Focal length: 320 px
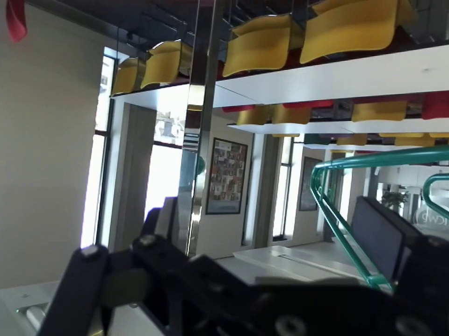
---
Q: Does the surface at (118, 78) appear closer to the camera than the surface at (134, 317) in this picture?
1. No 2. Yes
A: 1
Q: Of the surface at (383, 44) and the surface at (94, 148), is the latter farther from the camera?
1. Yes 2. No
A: 1
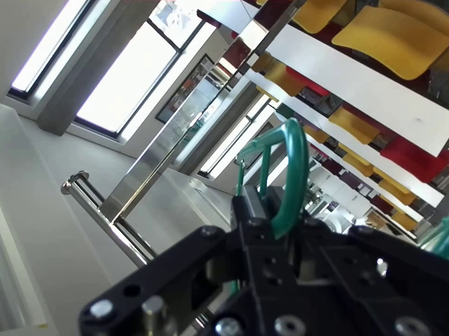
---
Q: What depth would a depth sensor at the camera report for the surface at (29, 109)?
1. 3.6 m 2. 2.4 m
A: 1
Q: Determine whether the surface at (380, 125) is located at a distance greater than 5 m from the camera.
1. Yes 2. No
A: 2
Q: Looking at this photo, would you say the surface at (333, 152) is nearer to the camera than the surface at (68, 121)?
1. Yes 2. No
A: 2
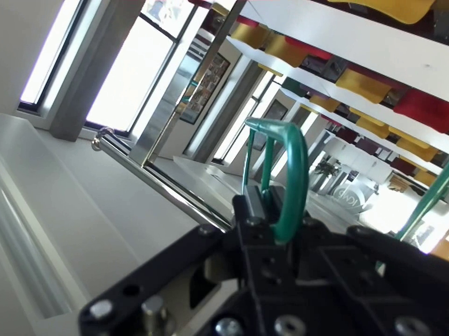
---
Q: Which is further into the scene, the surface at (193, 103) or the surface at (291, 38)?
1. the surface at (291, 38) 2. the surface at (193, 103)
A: 2
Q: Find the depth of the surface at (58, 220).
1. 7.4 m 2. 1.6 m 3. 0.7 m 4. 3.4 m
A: 2
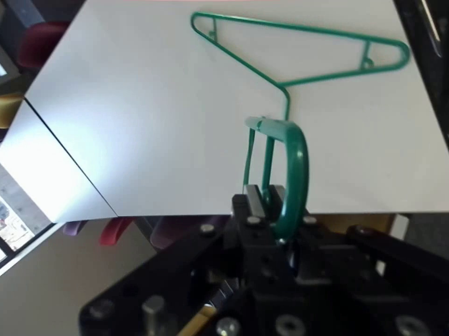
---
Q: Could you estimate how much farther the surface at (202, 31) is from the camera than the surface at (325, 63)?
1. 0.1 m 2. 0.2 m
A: 1
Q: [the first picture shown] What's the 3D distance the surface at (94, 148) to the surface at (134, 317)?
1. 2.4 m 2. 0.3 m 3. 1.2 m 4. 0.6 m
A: 1
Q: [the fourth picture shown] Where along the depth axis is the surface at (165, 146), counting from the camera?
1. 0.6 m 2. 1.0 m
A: 2
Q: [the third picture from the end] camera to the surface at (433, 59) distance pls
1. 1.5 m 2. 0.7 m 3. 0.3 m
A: 1
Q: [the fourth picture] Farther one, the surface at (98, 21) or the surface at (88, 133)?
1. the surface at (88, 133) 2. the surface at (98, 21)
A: 1
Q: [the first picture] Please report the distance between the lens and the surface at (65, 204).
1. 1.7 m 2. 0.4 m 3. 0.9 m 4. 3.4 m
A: 4
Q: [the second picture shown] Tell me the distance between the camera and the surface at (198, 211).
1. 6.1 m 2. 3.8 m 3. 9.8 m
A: 2
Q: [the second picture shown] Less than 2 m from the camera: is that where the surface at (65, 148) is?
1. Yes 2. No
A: 2
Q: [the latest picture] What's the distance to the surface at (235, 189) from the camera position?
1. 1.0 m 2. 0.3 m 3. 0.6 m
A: 1
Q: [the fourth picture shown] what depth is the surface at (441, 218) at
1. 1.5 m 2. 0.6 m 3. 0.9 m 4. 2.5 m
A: 1
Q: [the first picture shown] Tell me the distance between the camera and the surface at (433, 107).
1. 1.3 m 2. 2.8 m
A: 2
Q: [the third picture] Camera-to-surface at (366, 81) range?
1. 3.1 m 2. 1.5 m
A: 1
